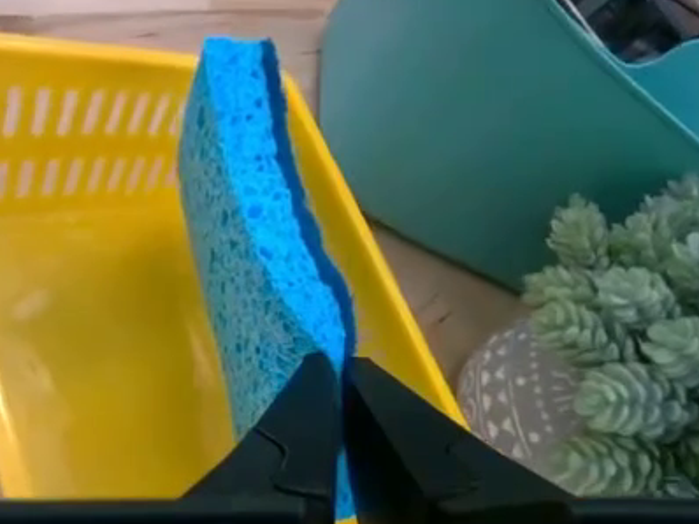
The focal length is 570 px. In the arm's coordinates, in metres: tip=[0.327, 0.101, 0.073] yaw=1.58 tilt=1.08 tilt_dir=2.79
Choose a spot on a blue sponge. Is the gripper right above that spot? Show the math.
Blue sponge: at (274, 287)
Going straight down, the gripper lands at: (180, 482)
Offset right in the image ≈ -0.017 m (as if seen from straight overhead; perspective puts the point's pixel right of the landing spot)
Offset up in the image ≈ 0.015 m
Image right, in the arm's axes = (cos(yaw), sin(yaw)) = (cos(1.58), sin(1.58)) = (-0.009, 1.000)
Image up, in the arm's axes = (-sin(yaw), cos(yaw)) = (-1.000, -0.009)
Move = offset right * image right + offset up * image up = -0.017 * (-0.009, 1.000) + 0.015 * (-1.000, -0.009) = (-0.015, -0.017) m
Goal = tip + move = (0.327, 0.101) + (-0.015, -0.017) = (0.312, 0.084) m
Distance to move = sqrt((-0.015)^2 + (-0.017)^2) = 0.023 m
Lined up (within 0.02 m)? 0.023 >= 0.02, so no
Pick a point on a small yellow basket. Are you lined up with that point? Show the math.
Small yellow basket: at (39, 120)
Going straight down, the gripper lands at: (180, 482)
Offset right in the image ≈ -0.066 m
Offset up in the image ≈ 0.074 m
Image right, in the arm's axes = (cos(yaw), sin(yaw)) = (cos(1.58), sin(1.58)) = (-0.009, 1.000)
Image up, in the arm's axes = (-sin(yaw), cos(yaw)) = (-1.000, -0.009)
Move = offset right * image right + offset up * image up = -0.066 * (-0.009, 1.000) + 0.074 * (-1.000, -0.009) = (-0.073, -0.067) m
Goal = tip + move = (0.327, 0.101) + (-0.073, -0.067) = (0.254, 0.034) m
Distance to move = sqrt((-0.073)^2 + (-0.067)^2) = 0.099 m
Lined up (within 0.02 m)? 0.099 >= 0.02, so no
